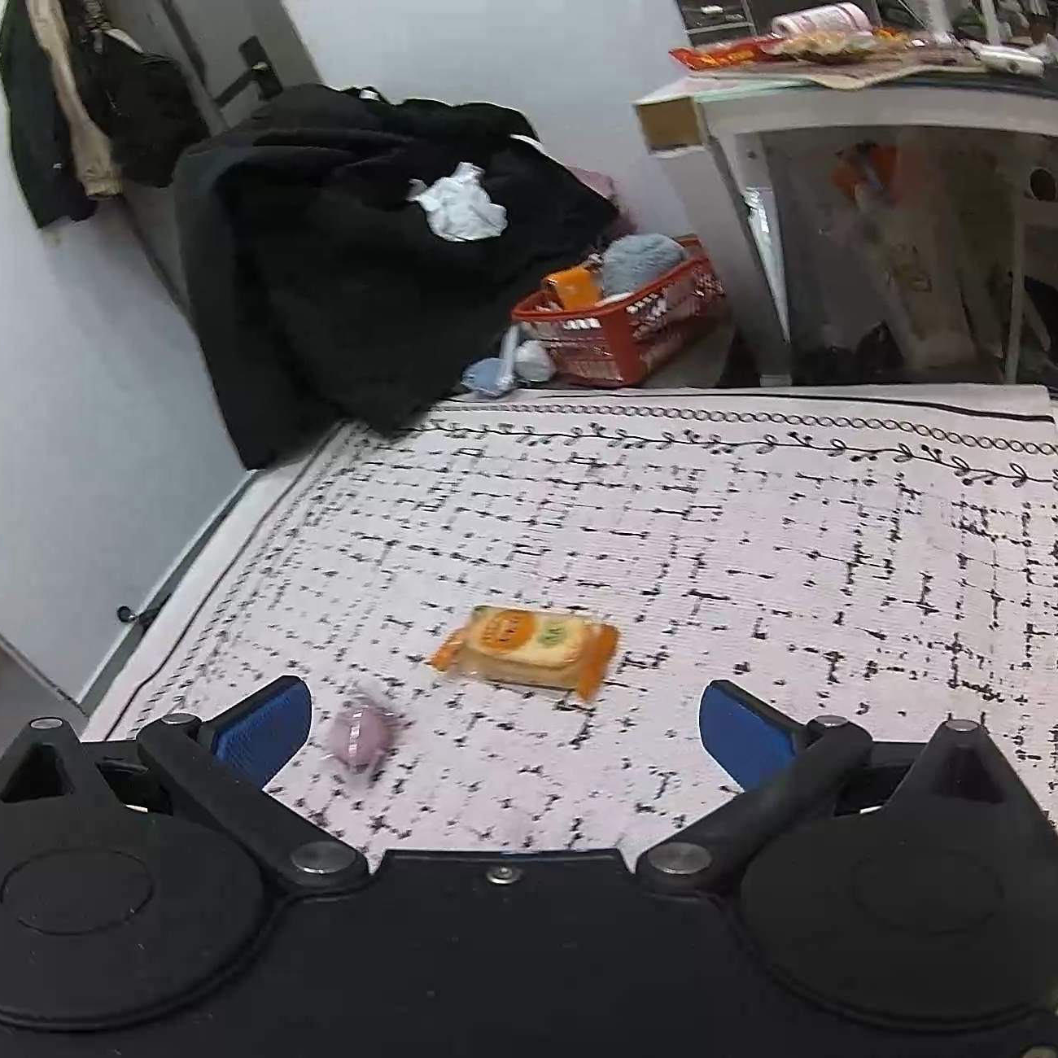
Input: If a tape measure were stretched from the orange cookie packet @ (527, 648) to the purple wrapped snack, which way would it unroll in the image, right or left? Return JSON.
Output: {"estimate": "left"}
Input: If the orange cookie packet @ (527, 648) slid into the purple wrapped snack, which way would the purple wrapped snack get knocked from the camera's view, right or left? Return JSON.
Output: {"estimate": "left"}
